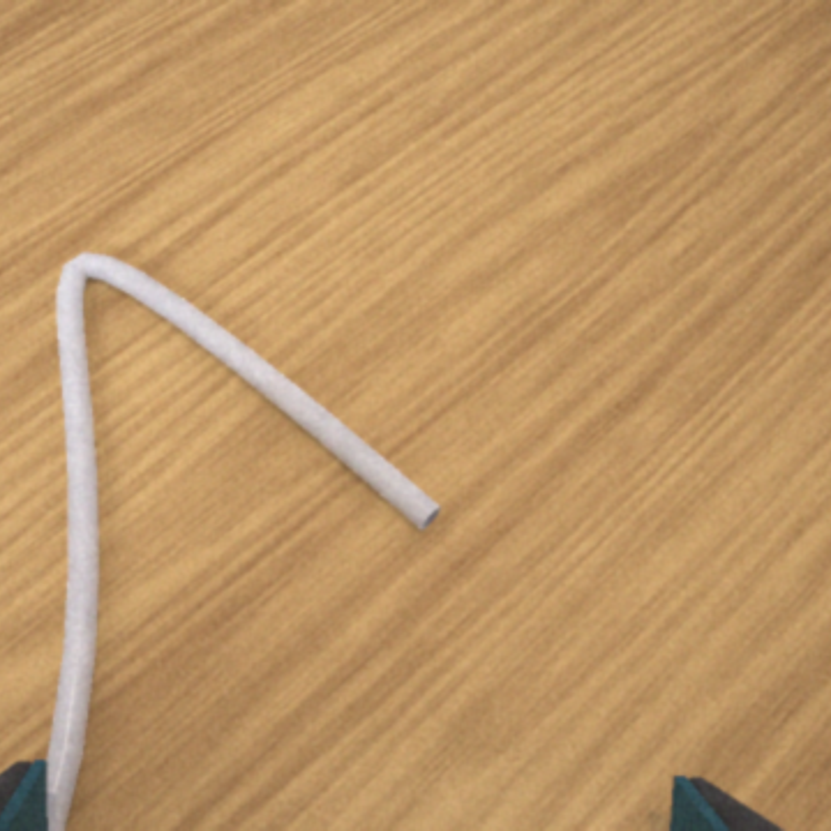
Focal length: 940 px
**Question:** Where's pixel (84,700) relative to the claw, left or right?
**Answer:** Confirmed: left.

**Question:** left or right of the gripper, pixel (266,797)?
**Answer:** The answer is left.

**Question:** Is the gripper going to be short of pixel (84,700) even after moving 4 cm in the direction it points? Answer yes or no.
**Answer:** No.

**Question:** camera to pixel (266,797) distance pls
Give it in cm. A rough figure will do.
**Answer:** That's 18 cm.

